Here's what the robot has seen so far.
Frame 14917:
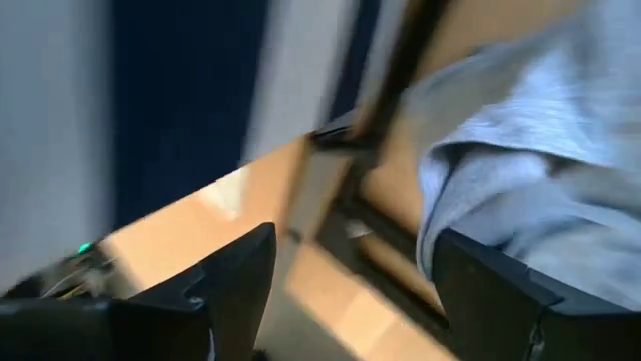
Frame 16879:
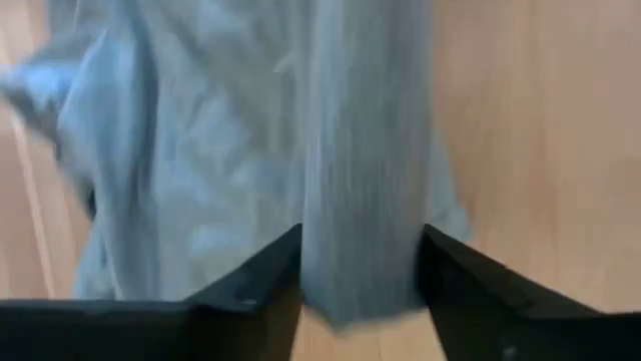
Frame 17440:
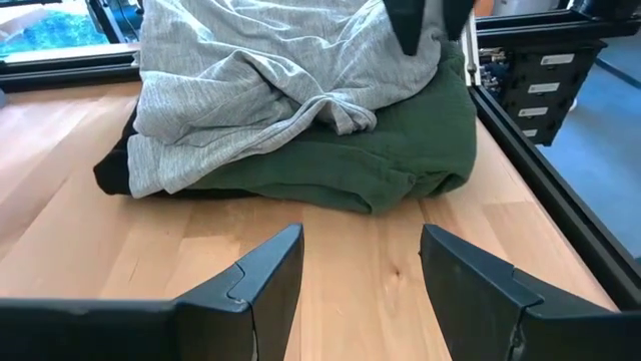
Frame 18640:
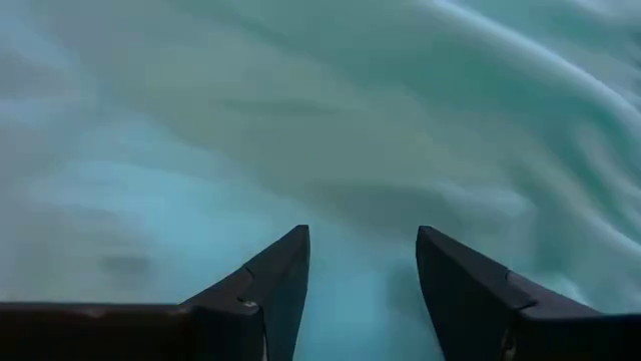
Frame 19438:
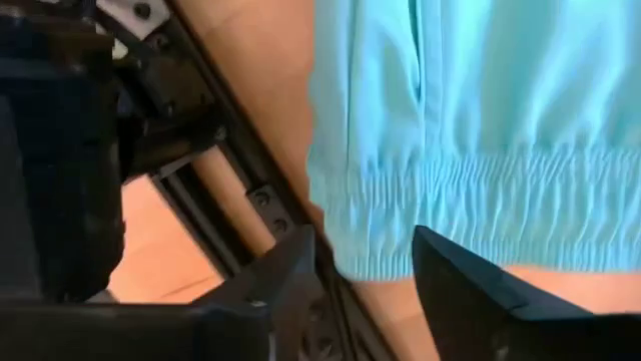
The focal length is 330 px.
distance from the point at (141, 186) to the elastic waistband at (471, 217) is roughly 23.1 cm
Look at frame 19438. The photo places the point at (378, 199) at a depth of 20.5 cm.
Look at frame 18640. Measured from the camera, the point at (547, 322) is 4.8 cm away.
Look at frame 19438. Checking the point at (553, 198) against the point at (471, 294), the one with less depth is the point at (471, 294).
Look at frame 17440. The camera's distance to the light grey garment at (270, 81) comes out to 24.0 cm.
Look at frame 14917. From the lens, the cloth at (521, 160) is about 19.4 cm away.
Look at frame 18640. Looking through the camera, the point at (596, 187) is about 14.0 cm away.
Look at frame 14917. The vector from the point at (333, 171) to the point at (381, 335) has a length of 20.5 cm.
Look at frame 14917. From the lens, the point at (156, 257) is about 65.8 cm away.
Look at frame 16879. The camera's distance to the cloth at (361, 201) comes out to 8.2 cm.
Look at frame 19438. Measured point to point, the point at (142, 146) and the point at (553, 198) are 22.5 cm apart.
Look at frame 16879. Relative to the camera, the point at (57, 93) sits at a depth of 22.4 cm.
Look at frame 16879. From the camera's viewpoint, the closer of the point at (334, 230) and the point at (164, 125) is the point at (334, 230).
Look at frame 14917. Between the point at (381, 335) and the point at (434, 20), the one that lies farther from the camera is the point at (381, 335).
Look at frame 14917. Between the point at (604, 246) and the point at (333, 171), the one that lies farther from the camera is the point at (333, 171).
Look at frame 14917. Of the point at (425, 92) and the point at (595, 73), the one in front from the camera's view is the point at (595, 73).
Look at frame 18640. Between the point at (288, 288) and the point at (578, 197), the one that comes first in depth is the point at (288, 288).
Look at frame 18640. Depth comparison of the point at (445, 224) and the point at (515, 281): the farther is the point at (445, 224).
